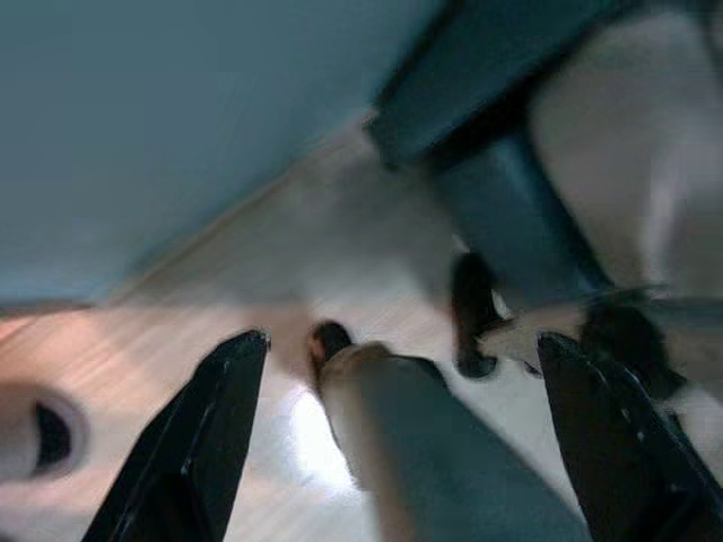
Let me know the depth of the point at x=684, y=66. about 33.3 cm
What is the depth value of the point at x=343, y=210? about 65.5 cm
Tell me the distance from the camera to the point at x=6, y=383. about 54.3 cm
Which is further into the scene, the point at x=198, y=322 or the point at x=665, y=488? the point at x=198, y=322
For the log: distance between the point at x=665, y=488 and the point at x=6, y=383? about 67.7 cm
Tell me the distance from the camera to the point at x=296, y=492. about 63.0 cm
Is the point at x=316, y=333 out past 30 cm from the camera? yes
